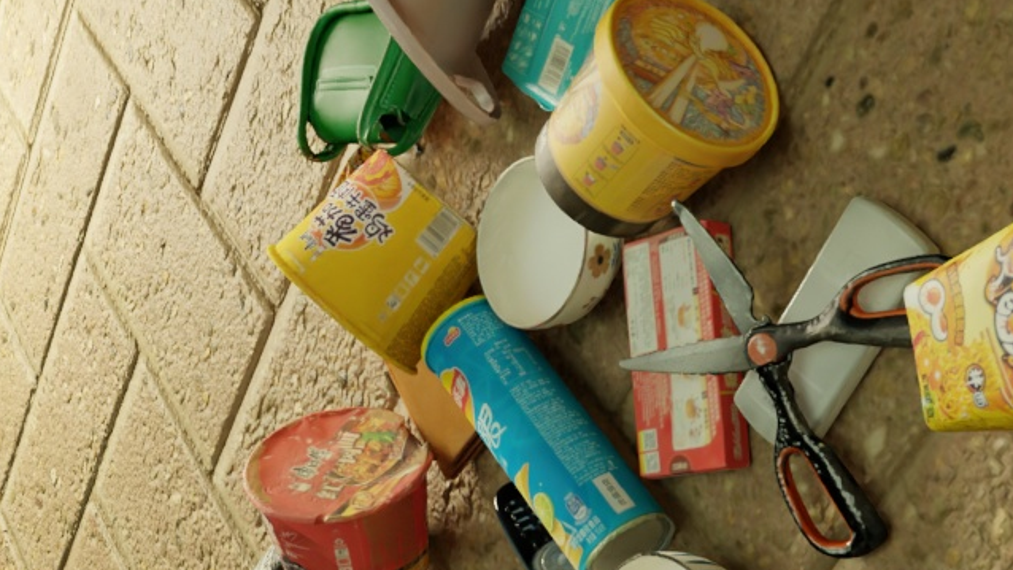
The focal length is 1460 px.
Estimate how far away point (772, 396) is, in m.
0.798
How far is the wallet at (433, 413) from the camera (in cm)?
109.2
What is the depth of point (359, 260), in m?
0.977
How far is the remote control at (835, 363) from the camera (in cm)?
82.0
